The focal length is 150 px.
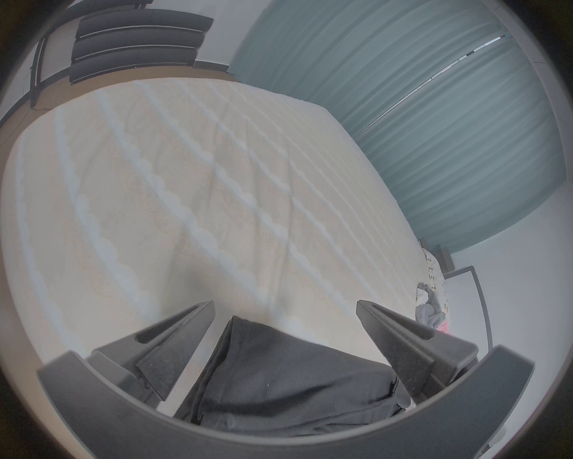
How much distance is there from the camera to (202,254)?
135 millimetres

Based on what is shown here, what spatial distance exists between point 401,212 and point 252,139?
117.8 cm

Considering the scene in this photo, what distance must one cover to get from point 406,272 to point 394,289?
9.41 inches

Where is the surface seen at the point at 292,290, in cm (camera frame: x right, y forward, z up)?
(0.8, 18.1, -7.4)

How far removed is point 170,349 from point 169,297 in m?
0.074

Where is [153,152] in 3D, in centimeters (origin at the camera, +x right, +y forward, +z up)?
(-15.7, 13.7, 9.2)

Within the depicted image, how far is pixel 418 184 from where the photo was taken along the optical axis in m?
1.161

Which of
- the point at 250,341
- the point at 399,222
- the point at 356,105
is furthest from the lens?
the point at 356,105

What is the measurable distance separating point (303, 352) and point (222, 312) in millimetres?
104

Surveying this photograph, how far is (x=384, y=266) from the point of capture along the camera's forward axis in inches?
15.24

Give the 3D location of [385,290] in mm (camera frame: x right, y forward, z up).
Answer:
(256, 341, -155)

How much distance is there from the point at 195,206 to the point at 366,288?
329 millimetres

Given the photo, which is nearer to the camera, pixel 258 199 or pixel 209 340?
pixel 209 340

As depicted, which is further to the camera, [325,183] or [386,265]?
[386,265]

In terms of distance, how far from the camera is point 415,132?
93.3 centimetres

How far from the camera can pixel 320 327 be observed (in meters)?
0.183

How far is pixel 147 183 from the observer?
12.3 centimetres

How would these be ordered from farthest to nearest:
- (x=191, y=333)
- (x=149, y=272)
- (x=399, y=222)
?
(x=399, y=222), (x=149, y=272), (x=191, y=333)

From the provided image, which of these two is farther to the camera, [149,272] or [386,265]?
[386,265]

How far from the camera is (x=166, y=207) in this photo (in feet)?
0.423

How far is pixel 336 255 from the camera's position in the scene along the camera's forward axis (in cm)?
26.6

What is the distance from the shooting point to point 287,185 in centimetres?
26.1

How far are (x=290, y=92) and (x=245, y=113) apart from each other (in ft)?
4.776
